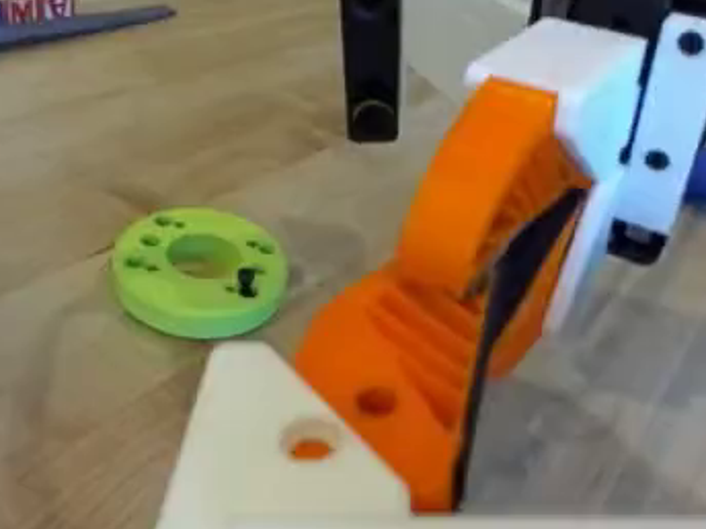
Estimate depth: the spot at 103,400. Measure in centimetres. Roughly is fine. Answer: 34 centimetres
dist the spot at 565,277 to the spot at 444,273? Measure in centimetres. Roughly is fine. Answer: 11 centimetres
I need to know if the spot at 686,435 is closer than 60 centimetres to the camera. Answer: yes
